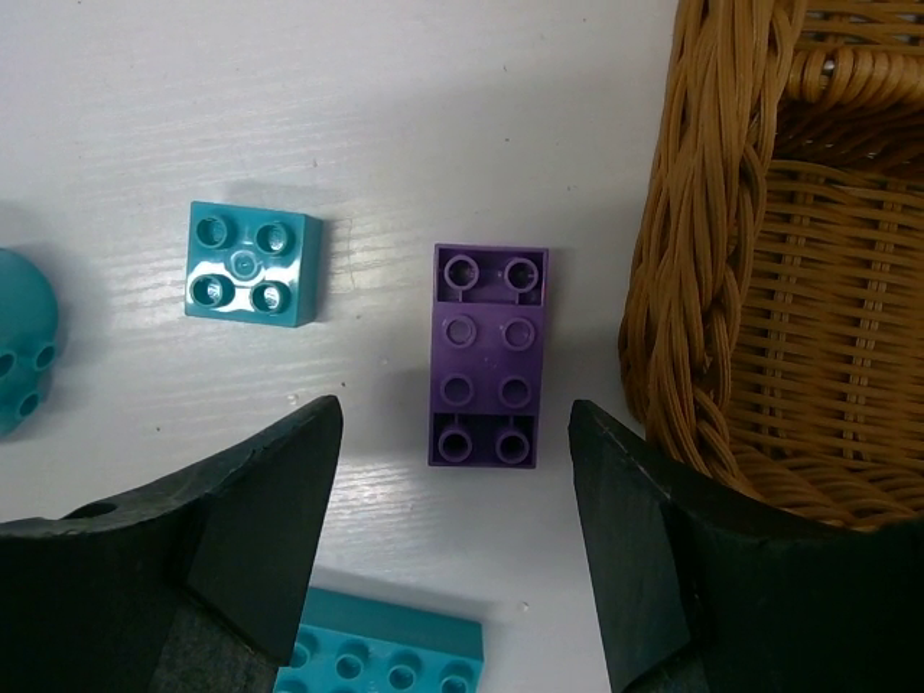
The small teal brick seen at (249, 263) has a depth from the camera of 15 centimeters.
The purple brick seen at (490, 354) is roughly 3 centimeters across.
The camera is separated from the teal plate by 17 centimeters.
